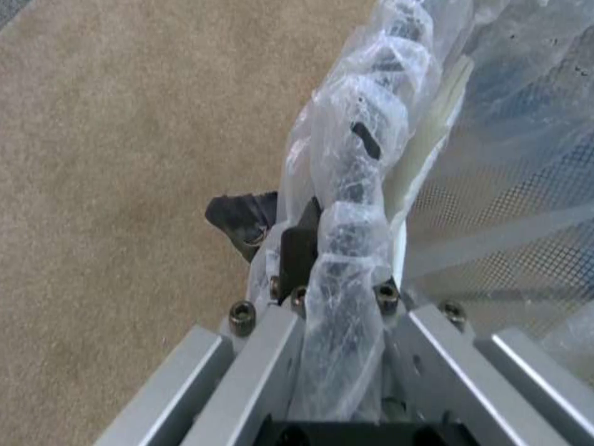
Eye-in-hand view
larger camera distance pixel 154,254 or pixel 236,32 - pixel 236,32
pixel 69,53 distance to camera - 43.8 cm
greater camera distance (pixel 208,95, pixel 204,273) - pixel 208,95
